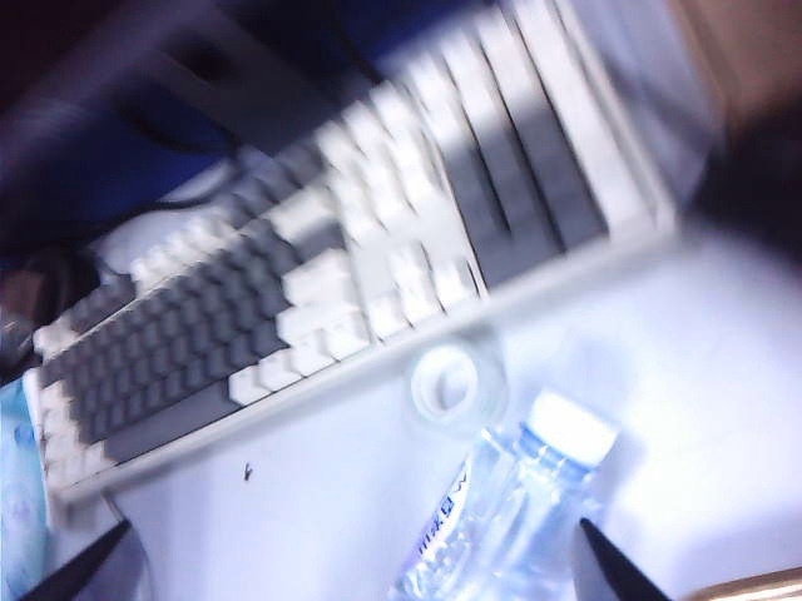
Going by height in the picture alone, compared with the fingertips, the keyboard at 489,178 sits higher.
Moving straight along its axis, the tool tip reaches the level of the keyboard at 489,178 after 19cm.
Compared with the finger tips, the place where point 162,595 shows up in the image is lower.
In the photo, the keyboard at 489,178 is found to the right of the gripper.
